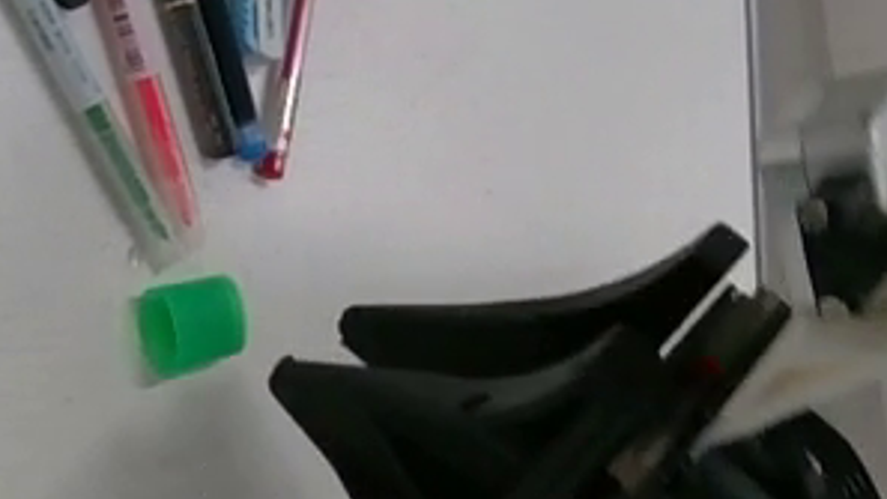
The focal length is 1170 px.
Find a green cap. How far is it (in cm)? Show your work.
Pixel: (192, 327)
Opposite edges: (142, 335), (242, 318)
Size in the image = sqrt((242 - 142)^2 + (335 - 318)^2) = 101 px
Actual size ≈ 3.1 cm
Distance from the camera = focal length * actual size / size in the image = 1170 * 3.1 / 101 = 35.9 cm
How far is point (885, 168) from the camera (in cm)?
21.2
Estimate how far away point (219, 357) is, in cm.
36.2
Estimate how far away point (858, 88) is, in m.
0.23
